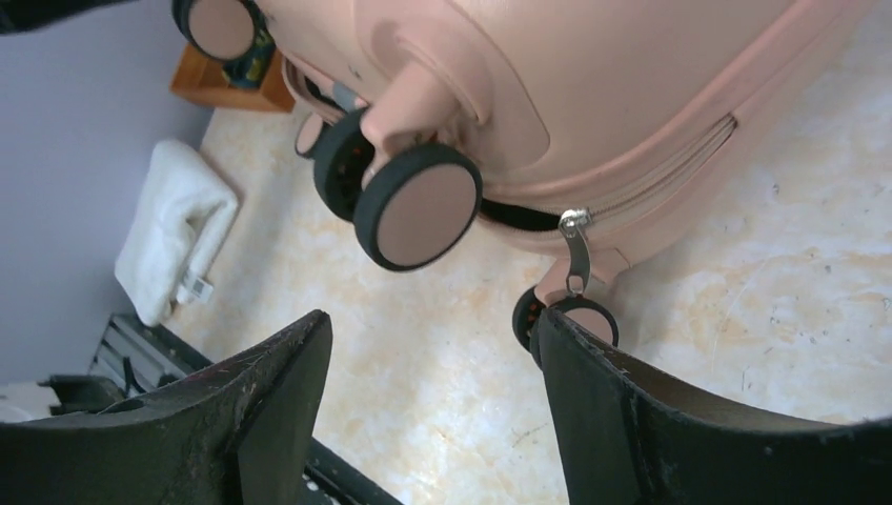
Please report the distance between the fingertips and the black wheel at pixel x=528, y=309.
I estimate 0.157 metres.
